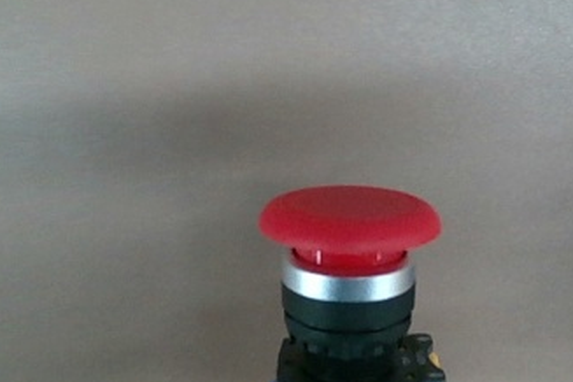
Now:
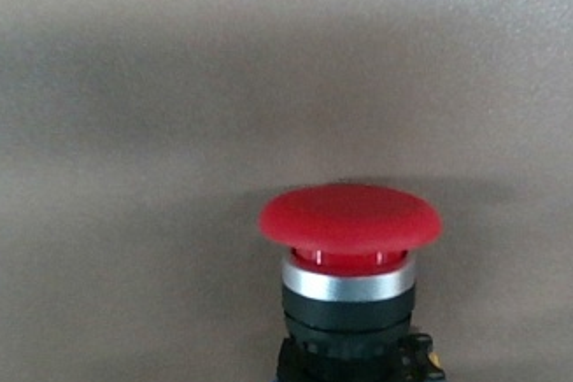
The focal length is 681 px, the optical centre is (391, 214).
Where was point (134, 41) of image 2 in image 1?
[289, 81]
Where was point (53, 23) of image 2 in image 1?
[239, 70]
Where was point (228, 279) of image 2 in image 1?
hidden
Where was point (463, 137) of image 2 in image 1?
[498, 142]
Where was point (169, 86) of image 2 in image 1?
[310, 109]
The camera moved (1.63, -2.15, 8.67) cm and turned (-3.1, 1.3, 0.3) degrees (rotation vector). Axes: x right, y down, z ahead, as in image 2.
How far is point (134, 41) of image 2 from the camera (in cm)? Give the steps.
Same point in image 1: (289, 81)
Lens distortion: small
Without the rotation = (289, 81) rotated by (3.1, -1.3, -0.3) degrees = (271, 42)
Parallax in x = 271 - 134 = 137 px
Pixels from centre = 271 - 391 = -120 px
Depth = (focal length * move right - pixels from centre * move ahead) / parallax = (681 * 1.63 - (-120) * 8.67) / 137 = (1110.03 - (-1040.4)) / 137 = 2150.43 / 137 = 15.7 cm
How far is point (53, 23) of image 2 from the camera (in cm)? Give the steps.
Same point in image 1: (239, 70)
Lens distortion: small
Without the rotation = (239, 70) rotated by (3.1, -1.3, -0.3) degrees = (220, 31)
Parallax in x = 220 - 53 = 167 px
Pixels from centre = 220 - 391 = -171 px
Depth = (focal length * move right - pixels from centre * move ahead) / parallax = (681 * 1.63 - (-171) * 8.67) / 167 = (1110.03 - (-1482.57)) / 167 = 2592.6 / 167 = 15.5 cm
